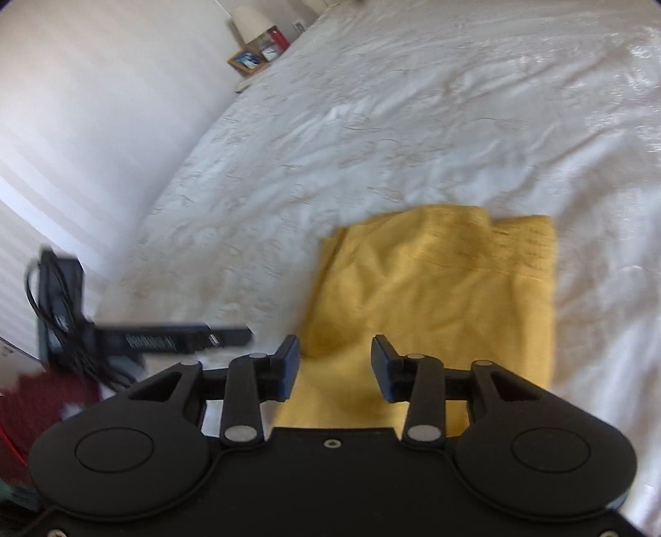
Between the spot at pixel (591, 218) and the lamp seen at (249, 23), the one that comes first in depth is the spot at pixel (591, 218).
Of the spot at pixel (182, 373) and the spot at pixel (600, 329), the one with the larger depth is the spot at pixel (600, 329).
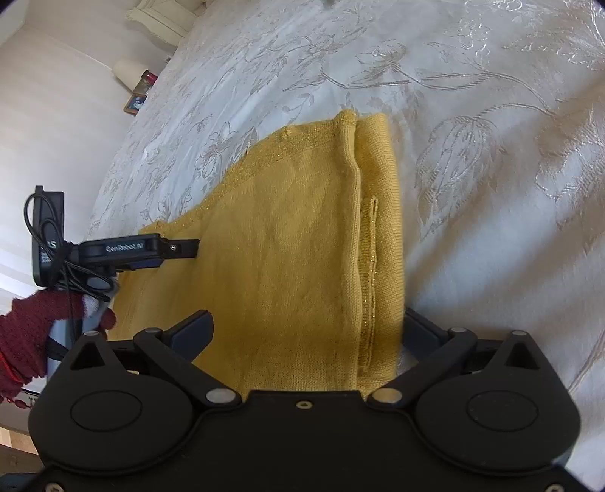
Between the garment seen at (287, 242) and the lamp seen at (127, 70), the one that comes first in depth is the garment.
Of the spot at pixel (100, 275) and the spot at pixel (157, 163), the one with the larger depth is the spot at pixel (157, 163).
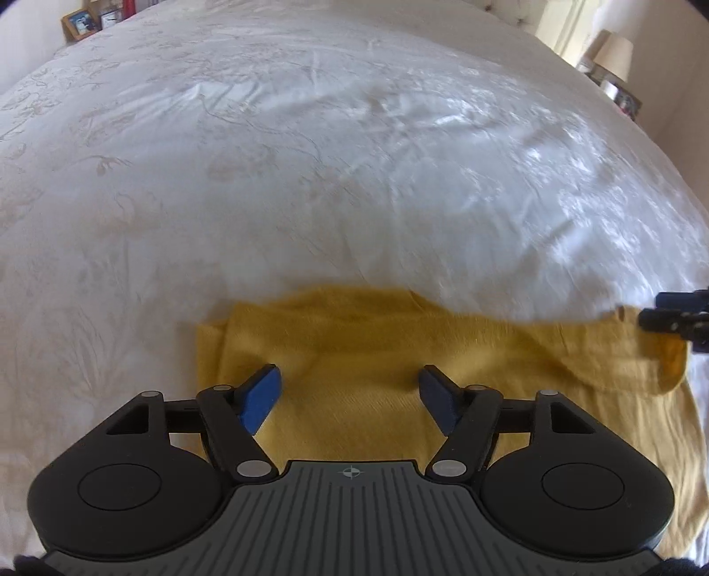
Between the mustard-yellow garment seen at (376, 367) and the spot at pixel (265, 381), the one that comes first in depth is the spot at pixel (265, 381).
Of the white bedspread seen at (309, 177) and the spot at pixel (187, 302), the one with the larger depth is the white bedspread seen at (309, 177).
